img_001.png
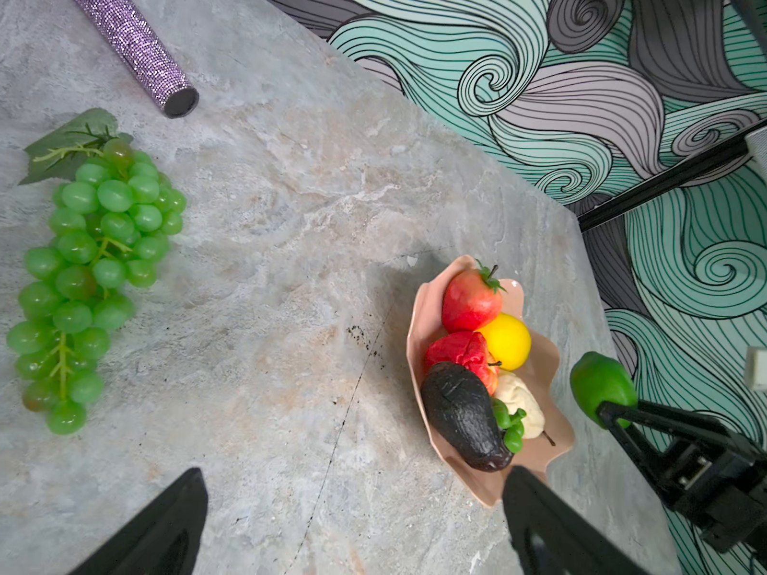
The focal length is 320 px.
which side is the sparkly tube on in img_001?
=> Left
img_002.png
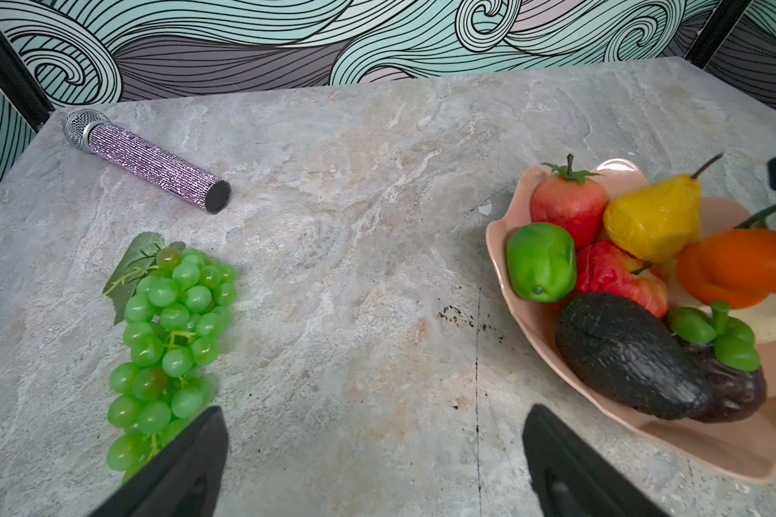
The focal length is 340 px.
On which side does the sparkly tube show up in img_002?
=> Left
